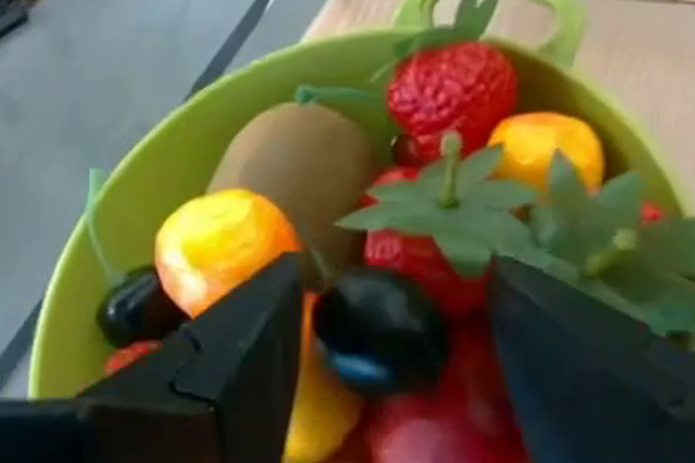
Operator: Would it be incorrect to say the kiwi-like ball seen at (293, 171) sits farther from the lens than the dark berry seen at (379, 332)?
Robot: no
Operator: If a flash went off at the camera, which object would its light reach first, the dark berry seen at (379, 332) or the kiwi-like ball seen at (293, 171)?
Robot: the dark berry
